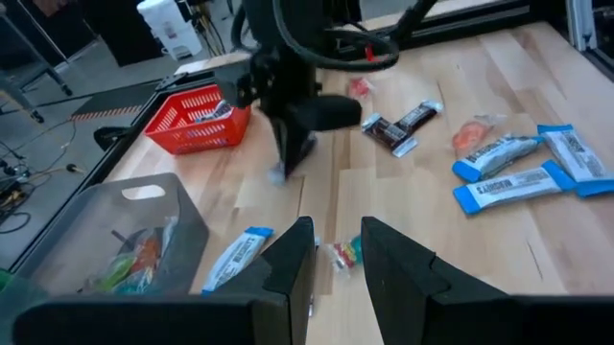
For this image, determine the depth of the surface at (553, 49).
I'd estimate 0.427 metres.
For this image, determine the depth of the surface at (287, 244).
I'd estimate 0.081 metres.
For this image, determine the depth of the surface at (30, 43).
I'd estimate 3.573 metres.
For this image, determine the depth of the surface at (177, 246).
I'd estimate 0.306 metres.
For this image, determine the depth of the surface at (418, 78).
I'd estimate 0.468 metres.
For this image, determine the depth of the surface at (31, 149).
I'd estimate 2.910 metres.
